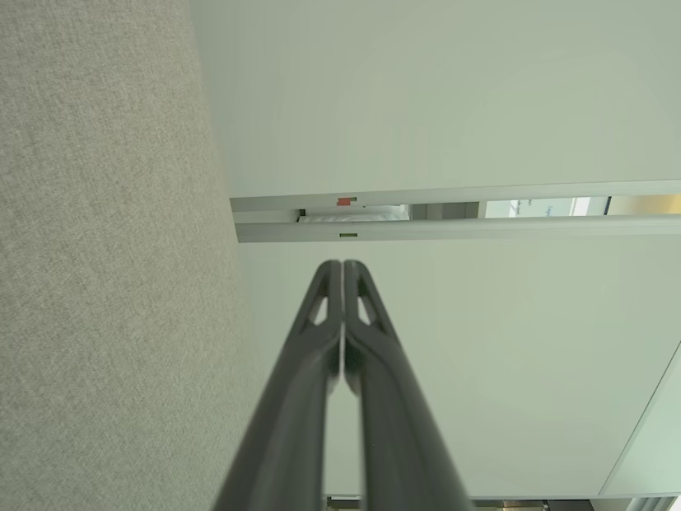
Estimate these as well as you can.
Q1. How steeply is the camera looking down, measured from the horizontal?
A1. 6 deg

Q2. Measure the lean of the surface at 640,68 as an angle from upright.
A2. 4 deg

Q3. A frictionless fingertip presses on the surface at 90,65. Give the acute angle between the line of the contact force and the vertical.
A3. 0 deg

